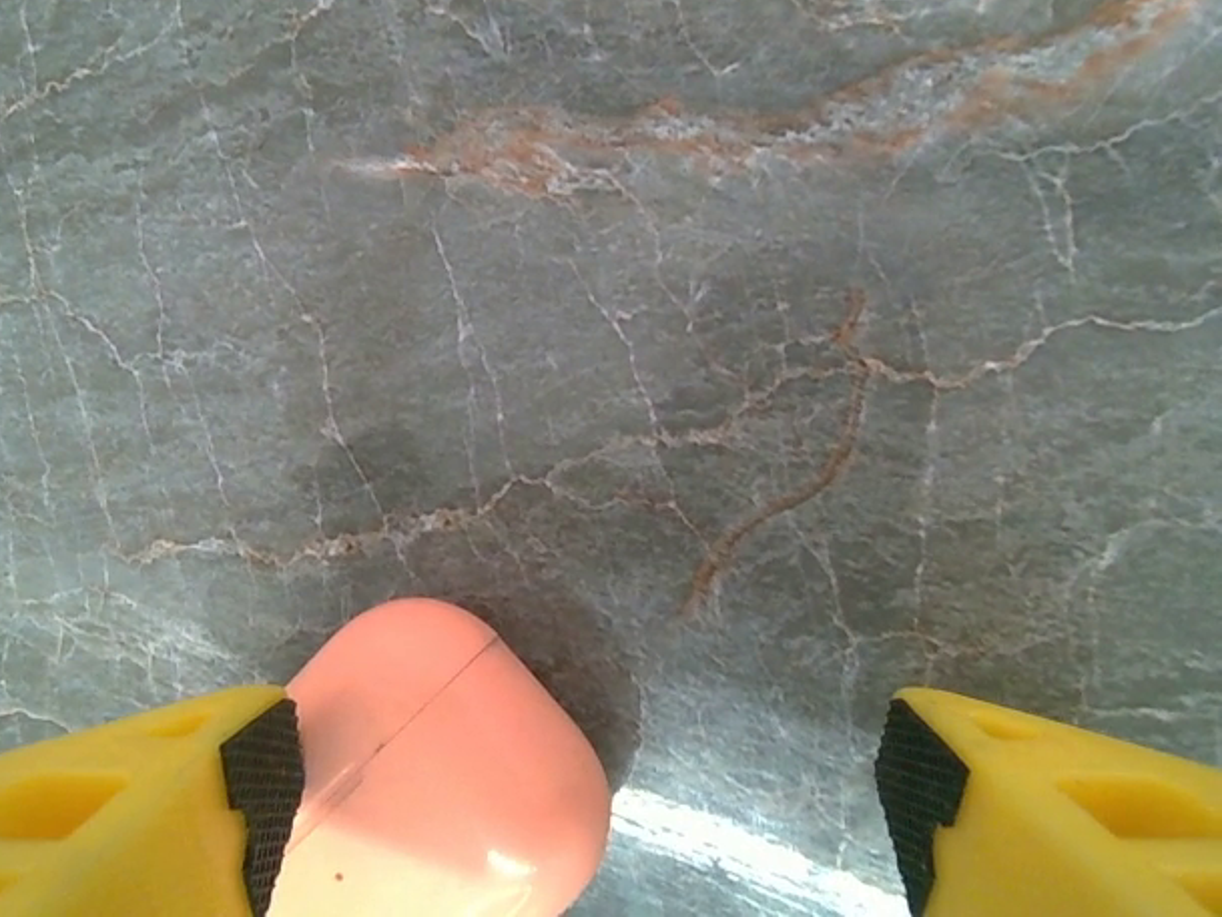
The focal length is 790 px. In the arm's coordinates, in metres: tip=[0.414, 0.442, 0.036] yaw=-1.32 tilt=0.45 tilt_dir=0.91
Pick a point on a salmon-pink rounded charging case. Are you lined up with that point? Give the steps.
Salmon-pink rounded charging case: pixel (456, 797)
Going straight down, the gripper lands at: (617, 679)
Offset right in the picture ≈ -0.015 m
Offset up in the picture ≈ -0.010 m
Picture right, in the arm's axes = (cos(yaw), sin(yaw)) = (cos(-1.32), sin(-1.32)) = (0.248, -0.969)
Picture up, in the arm's axes = (-sin(yaw), cos(yaw)) = (0.969, 0.248)
Move = offset right × picture right + offset up × picture up = -0.015 × (0.248, -0.969) + (-0.010) × (0.969, 0.248) = (-0.013, 0.012) m
Target = tip + move = (0.414, 0.442) + (-0.013, 0.012) = (0.401, 0.454) m
Distance to move = √((-0.013)² + 0.012²) = 0.018 m
Lined up (within 0.02 m)? 0.018 < 0.02, so yes
